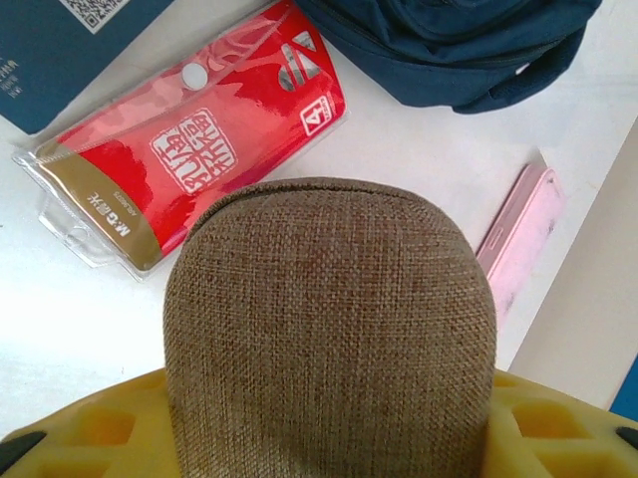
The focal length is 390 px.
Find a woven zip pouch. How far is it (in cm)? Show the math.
Pixel: (329, 330)
Edges: (163, 327), (494, 327)
Span in pixels = 494 - 163 = 331 px
Real span ~ 5.6 cm
Depth = focal length * real span / span in pixels = 390 * 5.6 / 331 = 6.6 cm
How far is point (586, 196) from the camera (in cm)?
59.5
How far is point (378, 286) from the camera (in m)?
0.061
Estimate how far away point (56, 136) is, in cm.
16.9
